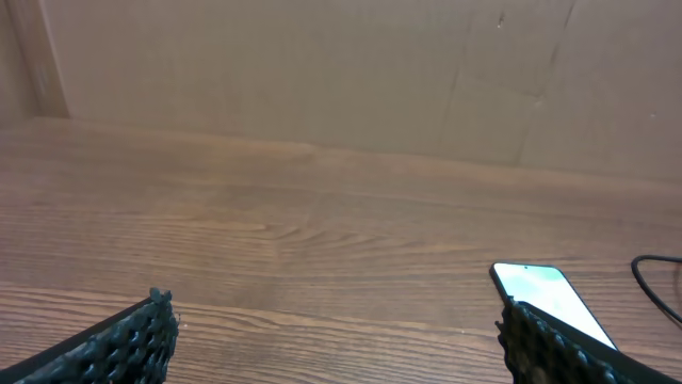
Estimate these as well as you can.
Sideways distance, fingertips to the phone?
Approximately 0.196 meters to the right.

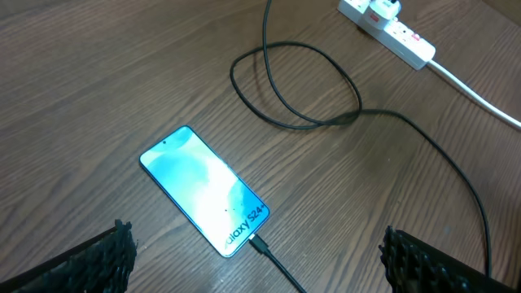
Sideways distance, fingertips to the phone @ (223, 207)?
Approximately 0.043 meters to the left.

